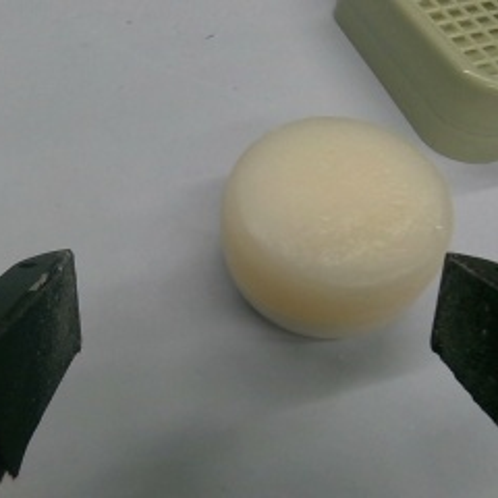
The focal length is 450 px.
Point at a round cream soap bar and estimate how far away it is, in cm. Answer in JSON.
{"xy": [339, 237], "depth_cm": 11.6}
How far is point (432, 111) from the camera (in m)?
0.17
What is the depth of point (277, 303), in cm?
12.2
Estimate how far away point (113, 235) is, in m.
0.16
